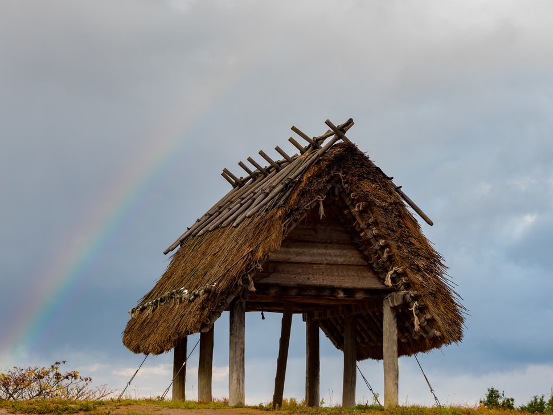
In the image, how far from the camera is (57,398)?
22.0 meters

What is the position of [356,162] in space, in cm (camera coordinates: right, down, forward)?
(175, -100, 2006)

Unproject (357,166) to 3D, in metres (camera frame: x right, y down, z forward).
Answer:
(1.79, -0.90, 20.08)

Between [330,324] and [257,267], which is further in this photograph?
[330,324]

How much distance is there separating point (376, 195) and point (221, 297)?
425 cm

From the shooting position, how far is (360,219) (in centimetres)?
2032

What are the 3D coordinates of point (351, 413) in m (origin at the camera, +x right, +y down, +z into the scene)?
(1.48, 4.09, 18.33)

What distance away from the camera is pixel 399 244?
20.4 meters

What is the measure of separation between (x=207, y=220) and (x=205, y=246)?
3.16 m

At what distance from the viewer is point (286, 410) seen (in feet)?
60.8

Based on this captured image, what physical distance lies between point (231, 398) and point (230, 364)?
71cm

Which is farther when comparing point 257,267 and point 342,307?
point 342,307

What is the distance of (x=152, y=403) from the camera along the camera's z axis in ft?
63.9

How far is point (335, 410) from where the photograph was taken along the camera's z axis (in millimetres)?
18668

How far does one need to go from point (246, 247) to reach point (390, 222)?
361cm

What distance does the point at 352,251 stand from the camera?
2068 cm

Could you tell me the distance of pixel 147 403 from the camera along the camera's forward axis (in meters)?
19.6

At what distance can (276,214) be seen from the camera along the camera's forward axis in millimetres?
18869

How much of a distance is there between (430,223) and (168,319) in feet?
21.3

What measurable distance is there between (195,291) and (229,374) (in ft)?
6.32
